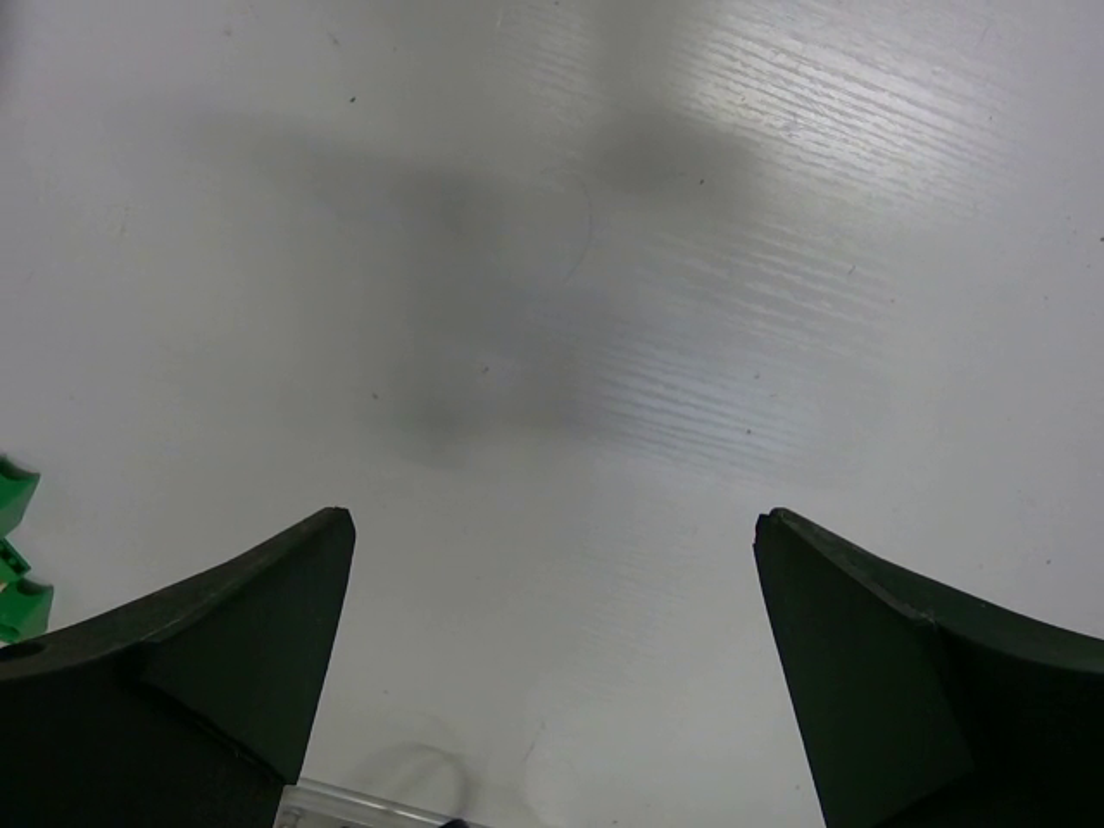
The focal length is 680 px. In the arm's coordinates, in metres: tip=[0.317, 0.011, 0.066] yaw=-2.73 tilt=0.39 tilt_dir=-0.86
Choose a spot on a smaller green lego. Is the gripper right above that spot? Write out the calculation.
Smaller green lego: pixel (25, 599)
Going straight down, the gripper lands at: (584, 368)
Offset right in the picture ≈ -0.243 m
Offset up in the picture ≈ -0.117 m
Picture right, in the arm's axes = (cos(yaw), sin(yaw)) = (cos(-2.73), sin(-2.73)) = (-0.916, -0.400)
Picture up, in the arm's axes = (-sin(yaw), cos(yaw)) = (0.400, -0.916)
Move = offset right × picture right + offset up × picture up = -0.243 × (-0.916, -0.400) + (-0.117) × (0.400, -0.916) = (0.176, 0.204) m
New position = tip + move = (0.317, 0.011) + (0.176, 0.204) = (0.493, 0.215) m
Length of the move = √(0.176² + 0.204²) = 0.269 m
Lined up (within 0.02 m)? 0.269 ≥ 0.02, so no
